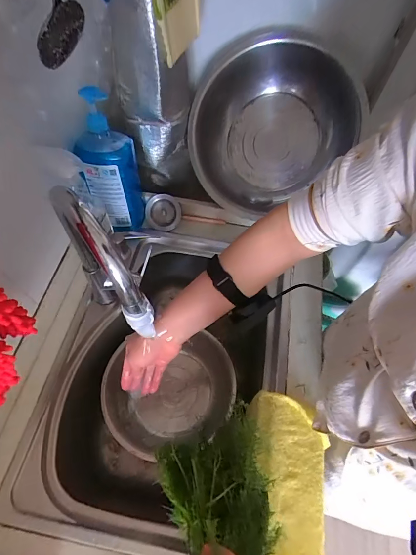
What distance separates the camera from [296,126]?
0.76 m

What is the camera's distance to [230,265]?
0.42 meters

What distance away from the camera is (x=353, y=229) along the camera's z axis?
333mm

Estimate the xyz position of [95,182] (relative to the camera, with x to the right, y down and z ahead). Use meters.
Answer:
(-0.220, -0.185, 0.603)

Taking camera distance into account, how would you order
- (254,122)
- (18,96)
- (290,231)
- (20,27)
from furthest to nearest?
1. (254,122)
2. (18,96)
3. (20,27)
4. (290,231)

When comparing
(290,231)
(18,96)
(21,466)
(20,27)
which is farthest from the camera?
(18,96)

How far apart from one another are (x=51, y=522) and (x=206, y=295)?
41.2cm

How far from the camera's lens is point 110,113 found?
27.28 inches

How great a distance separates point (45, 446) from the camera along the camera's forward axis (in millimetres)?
530

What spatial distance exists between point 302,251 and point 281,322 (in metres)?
0.25

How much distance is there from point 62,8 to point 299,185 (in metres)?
0.56

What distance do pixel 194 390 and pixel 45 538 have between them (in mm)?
373

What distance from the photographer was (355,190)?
0.31 m

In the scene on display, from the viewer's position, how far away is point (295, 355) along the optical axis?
60.1cm

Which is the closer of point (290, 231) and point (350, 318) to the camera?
point (290, 231)

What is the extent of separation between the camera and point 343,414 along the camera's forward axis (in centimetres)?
42.2

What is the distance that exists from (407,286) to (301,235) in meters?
0.14

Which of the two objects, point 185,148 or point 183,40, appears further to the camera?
point 185,148

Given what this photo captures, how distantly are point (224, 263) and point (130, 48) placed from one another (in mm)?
412

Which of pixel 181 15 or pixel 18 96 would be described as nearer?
pixel 181 15

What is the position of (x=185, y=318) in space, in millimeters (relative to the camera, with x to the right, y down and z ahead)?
(-33, 58, 442)

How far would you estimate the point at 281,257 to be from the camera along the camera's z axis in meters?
0.42

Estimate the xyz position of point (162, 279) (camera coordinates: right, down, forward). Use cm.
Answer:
(-11.8, 0.5, 80.8)
